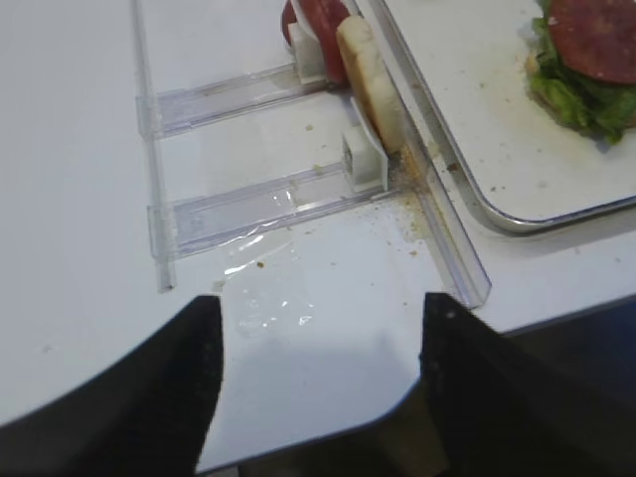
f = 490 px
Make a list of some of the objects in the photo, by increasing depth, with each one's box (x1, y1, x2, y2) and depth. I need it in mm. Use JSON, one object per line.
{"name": "bread slice", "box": [337, 15, 405, 154], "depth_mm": 257}
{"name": "salami slice", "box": [548, 0, 636, 84], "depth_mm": 305}
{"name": "green lettuce", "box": [530, 0, 636, 144], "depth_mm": 309}
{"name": "metal tray", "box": [386, 0, 636, 233], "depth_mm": 310}
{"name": "red tomato", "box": [282, 0, 350, 85], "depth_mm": 317}
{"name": "bread slice", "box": [525, 50, 636, 127], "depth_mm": 341}
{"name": "salami slice", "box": [281, 0, 297, 45], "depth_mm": 354}

